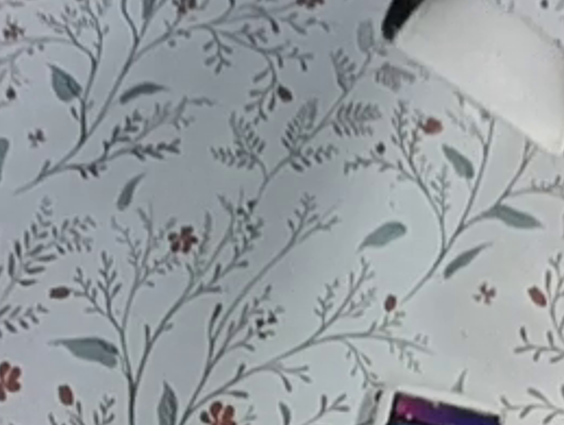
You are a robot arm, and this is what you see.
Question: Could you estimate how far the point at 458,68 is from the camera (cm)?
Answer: approx. 17.0 cm

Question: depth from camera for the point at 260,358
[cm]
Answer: approx. 31.5 cm

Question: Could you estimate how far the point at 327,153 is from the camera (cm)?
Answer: approx. 37.4 cm

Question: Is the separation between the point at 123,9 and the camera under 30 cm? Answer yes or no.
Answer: no

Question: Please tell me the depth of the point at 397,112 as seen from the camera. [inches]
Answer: approx. 15.3 in

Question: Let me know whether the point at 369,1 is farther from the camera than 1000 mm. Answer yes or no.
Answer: no

